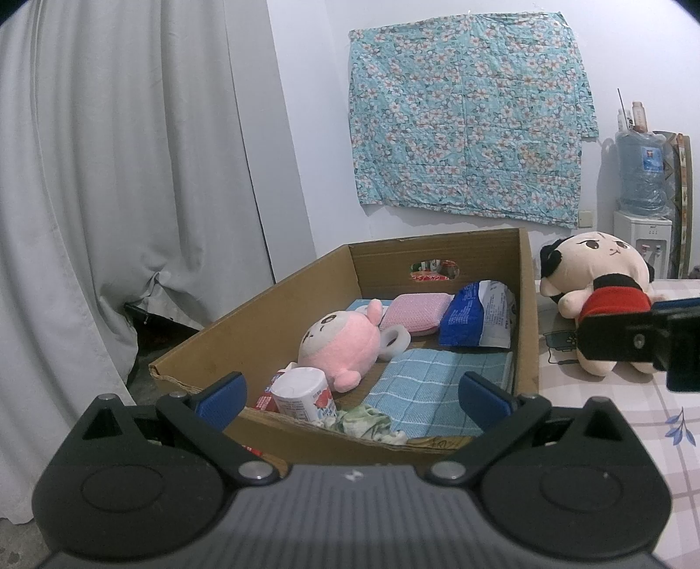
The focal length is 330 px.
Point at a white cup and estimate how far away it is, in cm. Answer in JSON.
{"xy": [302, 394], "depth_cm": 24.5}
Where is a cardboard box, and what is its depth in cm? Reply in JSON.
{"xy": [527, 315], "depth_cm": 18.3}
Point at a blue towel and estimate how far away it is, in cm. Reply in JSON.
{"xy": [433, 390], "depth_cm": 28.6}
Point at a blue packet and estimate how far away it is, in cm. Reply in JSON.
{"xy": [475, 317], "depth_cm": 33.8}
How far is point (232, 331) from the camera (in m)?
0.31
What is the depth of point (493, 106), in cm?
131.2
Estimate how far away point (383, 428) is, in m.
0.22
